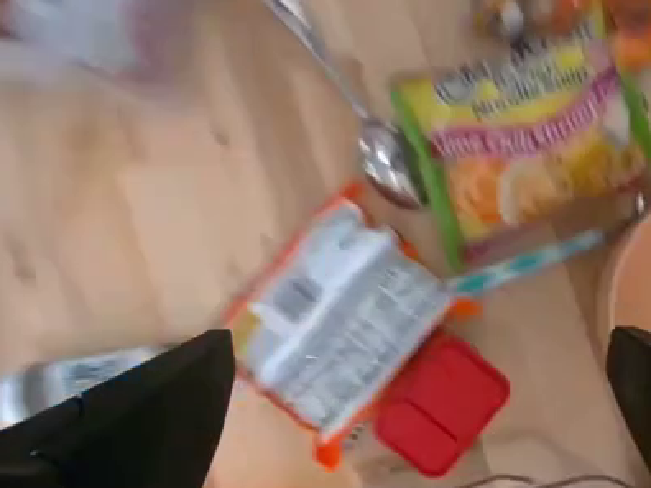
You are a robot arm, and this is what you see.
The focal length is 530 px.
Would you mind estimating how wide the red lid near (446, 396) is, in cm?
6.5
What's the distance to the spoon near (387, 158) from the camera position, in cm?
34.3
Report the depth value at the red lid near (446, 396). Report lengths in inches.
10.7
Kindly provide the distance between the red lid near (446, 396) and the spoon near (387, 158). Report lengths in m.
0.156
